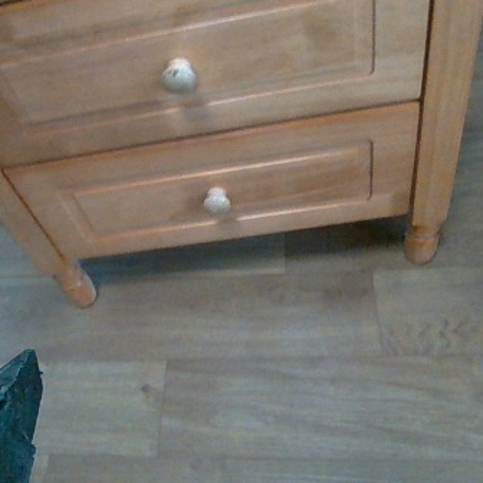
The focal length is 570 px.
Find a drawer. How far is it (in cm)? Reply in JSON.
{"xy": [341, 167], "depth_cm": 52.5}
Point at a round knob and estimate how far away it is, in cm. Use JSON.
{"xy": [178, 78], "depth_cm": 42.1}
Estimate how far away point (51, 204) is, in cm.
55.9
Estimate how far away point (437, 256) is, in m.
0.669
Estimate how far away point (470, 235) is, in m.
0.678
